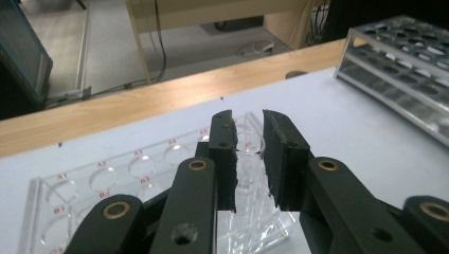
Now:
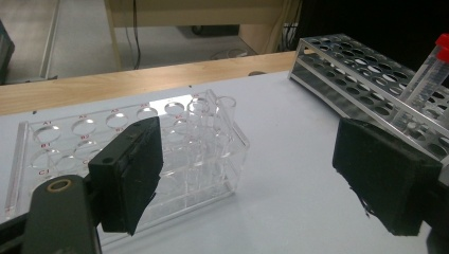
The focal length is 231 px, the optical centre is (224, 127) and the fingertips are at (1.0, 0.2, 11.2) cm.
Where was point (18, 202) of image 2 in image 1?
out of view
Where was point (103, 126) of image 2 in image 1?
[125, 176]
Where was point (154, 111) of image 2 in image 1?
[185, 148]
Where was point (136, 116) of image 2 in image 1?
[163, 159]
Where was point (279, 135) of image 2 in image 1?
[333, 154]
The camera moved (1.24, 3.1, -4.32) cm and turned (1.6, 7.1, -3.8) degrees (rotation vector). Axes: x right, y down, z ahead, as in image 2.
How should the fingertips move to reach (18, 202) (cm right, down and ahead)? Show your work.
Same point in image 1: out of view, so can't triangulate
Depth ≈ 12.7 cm
Right of the camera = (x - centre x) · depth / focal length = (18 - 224) · 12.7 / 231 = -11.3 cm
Down from the camera = (y - centre y) · depth / focal length = (202 - 127) · 12.7 / 231 = 4.1 cm
Offset = (right, down, depth) - fingertips = (-11.3, 4.1, 12.7) - (1.0, 0.2, 11.2) = (-12.3, 3.9, 1.5) cm
Between the fingers? no
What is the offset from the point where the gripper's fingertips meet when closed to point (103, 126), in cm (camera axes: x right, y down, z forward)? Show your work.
Same point in image 1: (125, 176)
Lens distortion: small
Corrected for the turn = (125, 176) rotated by (-1.6, -7.1, 3.8) degrees = (85, 178)
Disparity in y = 178 - 126 = 52 px
Pixels from centre = 178 - 127 = 51 px
Depth = (focal length · move down - pixels from centre · move ahead) / disparity = (231 · 3.1 - 51 · (-4.32)) / 52 = (716.1 - (-220.32)) / 52 = 936.42 / 52 = 18.0 cm
Right of the camera = (x - centre x) · depth / focal length = (103 - 224) · 18.0 / 231 = -9.4 cm
Down from the camera = (y - centre y) · depth / focal length = (126 - 127) · 18.0 / 231 = -0.1 cm
Offset = (right, down, depth) - fingertips = (-9.4, -0.1, 18.0) - (1.0, 0.2, 11.2) = (-10.4, -0.3, 6.8) cm
Between the fingers? no
